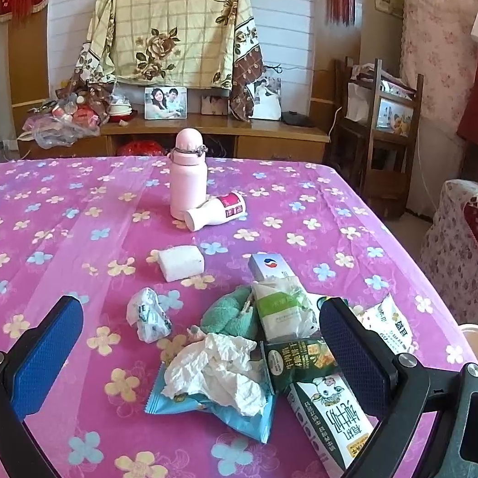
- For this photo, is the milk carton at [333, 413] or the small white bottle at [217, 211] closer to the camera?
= milk carton
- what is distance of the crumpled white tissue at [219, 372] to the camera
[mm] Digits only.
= 223
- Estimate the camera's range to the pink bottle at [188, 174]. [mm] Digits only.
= 481
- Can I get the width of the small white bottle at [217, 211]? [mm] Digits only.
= 53
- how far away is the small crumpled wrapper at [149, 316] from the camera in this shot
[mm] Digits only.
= 298
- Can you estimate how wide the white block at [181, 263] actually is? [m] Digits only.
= 0.061
